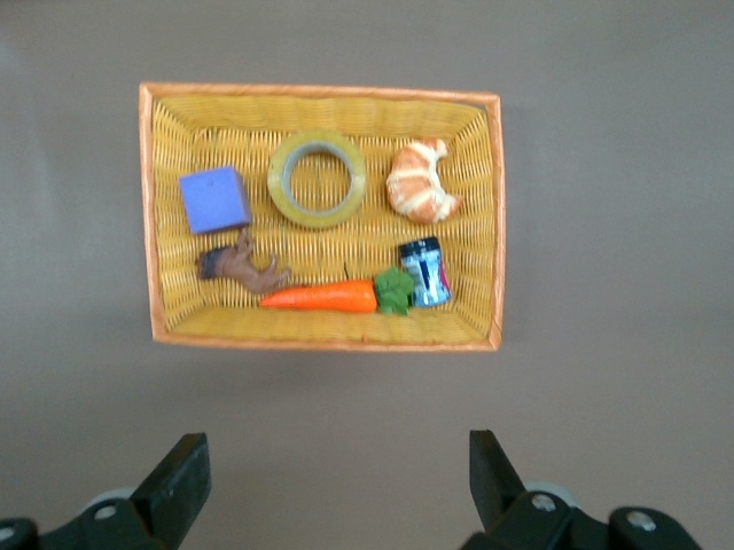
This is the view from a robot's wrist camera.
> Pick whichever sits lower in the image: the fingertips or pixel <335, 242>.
the fingertips
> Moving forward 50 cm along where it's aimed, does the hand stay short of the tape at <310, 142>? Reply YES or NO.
NO
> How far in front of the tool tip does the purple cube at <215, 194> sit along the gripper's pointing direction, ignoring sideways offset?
33.8 cm
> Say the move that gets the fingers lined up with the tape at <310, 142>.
5.2 cm left, 17.0 cm up
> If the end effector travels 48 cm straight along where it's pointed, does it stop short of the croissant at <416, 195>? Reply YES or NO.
NO
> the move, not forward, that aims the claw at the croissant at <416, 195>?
6.8 cm right, 11.2 cm up
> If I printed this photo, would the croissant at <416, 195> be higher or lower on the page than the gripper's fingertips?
higher
